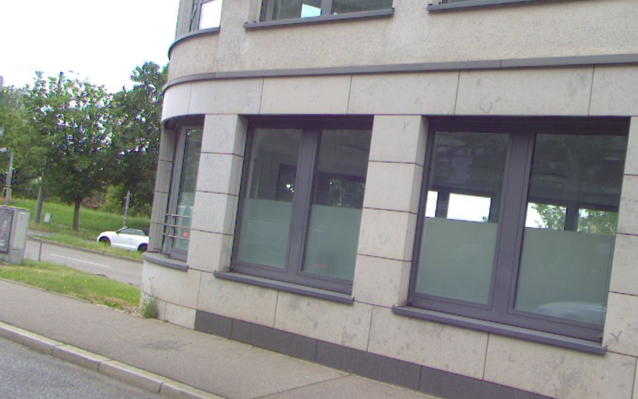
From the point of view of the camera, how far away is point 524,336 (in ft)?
17.5

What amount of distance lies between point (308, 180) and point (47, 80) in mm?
41217

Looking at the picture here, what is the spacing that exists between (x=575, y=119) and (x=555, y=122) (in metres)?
0.18

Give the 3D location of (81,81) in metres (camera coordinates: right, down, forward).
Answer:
(-15.93, -7.57, 43.70)

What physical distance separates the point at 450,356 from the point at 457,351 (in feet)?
0.30

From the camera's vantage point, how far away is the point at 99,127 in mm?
45879

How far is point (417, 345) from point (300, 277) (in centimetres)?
186

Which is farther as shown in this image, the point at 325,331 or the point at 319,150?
the point at 319,150

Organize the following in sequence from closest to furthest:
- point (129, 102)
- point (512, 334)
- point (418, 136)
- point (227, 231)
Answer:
point (512, 334)
point (418, 136)
point (227, 231)
point (129, 102)

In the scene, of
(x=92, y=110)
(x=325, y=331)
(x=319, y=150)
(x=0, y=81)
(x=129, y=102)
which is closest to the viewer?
(x=325, y=331)

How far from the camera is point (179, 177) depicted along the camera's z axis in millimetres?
9137

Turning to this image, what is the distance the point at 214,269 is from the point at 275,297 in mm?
1096

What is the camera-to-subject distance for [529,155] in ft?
18.9

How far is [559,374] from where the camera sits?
5101 mm

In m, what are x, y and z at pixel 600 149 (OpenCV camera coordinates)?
(3.58, -0.63, 7.34)

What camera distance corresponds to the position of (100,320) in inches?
317

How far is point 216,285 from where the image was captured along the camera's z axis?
7863 millimetres

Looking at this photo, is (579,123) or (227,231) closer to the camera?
(579,123)

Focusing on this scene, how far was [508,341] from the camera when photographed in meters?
5.45

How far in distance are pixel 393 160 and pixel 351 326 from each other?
181cm

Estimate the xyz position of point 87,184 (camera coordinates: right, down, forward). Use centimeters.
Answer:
(-1597, -85, 4429)

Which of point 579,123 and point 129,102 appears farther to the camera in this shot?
point 129,102

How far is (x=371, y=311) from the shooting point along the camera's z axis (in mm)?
6412
